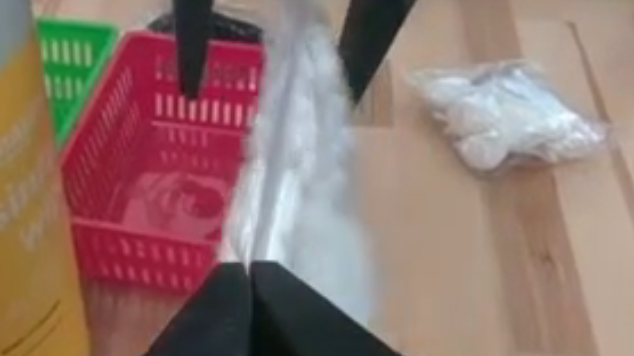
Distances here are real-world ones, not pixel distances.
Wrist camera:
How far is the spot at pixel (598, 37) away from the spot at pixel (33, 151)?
Estimated: 471 millimeters.
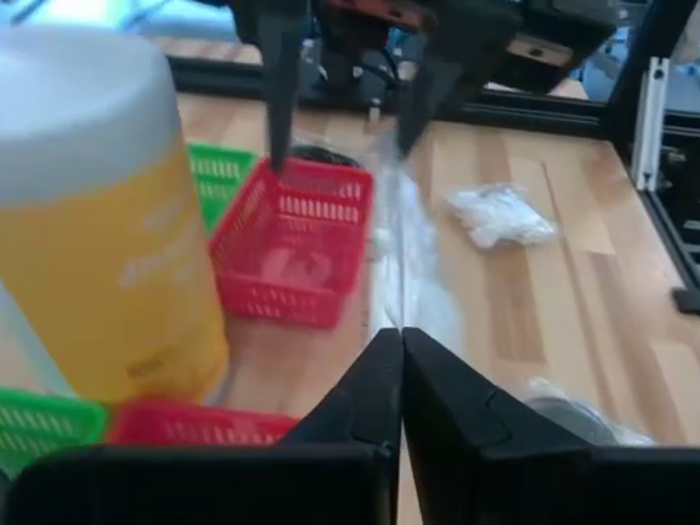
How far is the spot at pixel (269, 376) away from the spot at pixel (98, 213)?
Estimated: 188 millimeters.
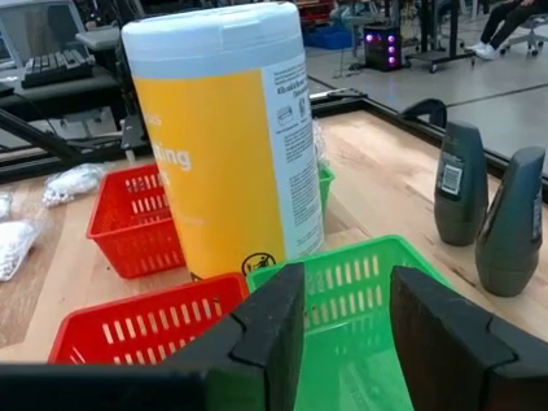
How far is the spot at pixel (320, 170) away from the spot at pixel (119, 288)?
Estimated: 214 millimeters.
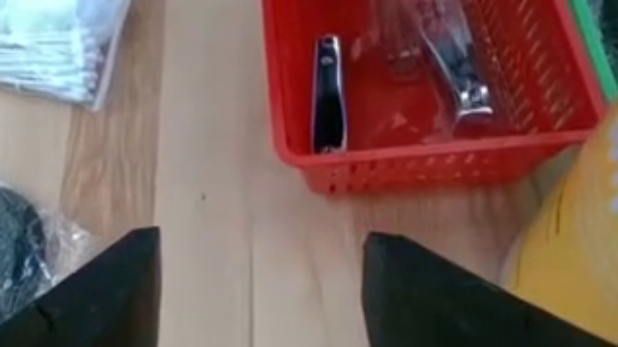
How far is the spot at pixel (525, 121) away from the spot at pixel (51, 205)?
Estimated: 213 millimeters.
